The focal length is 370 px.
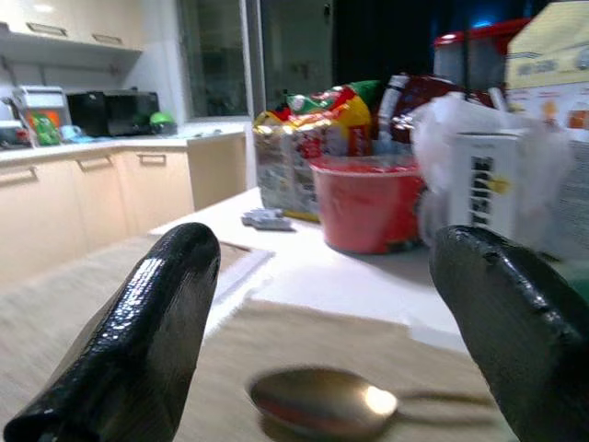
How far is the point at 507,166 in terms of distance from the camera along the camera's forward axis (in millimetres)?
257

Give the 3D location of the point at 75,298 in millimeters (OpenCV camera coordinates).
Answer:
(-175, 66, 297)

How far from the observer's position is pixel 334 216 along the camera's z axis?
369 mm

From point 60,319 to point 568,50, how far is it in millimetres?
441

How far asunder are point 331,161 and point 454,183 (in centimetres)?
13.7

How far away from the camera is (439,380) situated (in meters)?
0.192

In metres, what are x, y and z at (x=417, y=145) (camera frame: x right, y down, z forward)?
(0.104, -0.060, 0.312)

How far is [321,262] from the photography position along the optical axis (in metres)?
0.354

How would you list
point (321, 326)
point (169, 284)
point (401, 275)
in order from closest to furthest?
point (169, 284) < point (321, 326) < point (401, 275)

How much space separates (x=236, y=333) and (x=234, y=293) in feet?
0.196

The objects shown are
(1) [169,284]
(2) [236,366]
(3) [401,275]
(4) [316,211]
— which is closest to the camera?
(1) [169,284]

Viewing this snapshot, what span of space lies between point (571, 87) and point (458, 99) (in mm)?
90

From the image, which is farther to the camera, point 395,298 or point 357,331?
point 395,298

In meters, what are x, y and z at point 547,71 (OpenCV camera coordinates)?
(0.212, -0.121, 0.308)

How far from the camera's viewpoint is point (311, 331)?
0.793 feet

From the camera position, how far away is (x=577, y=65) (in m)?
0.281

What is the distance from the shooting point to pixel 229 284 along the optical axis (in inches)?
12.37

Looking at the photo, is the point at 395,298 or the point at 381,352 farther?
the point at 395,298

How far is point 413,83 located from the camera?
0.426 metres

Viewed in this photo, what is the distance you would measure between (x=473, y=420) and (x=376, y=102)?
0.415m

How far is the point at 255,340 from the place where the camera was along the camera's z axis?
0.773ft

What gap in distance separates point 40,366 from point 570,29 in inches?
18.70

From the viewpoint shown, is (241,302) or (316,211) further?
(316,211)
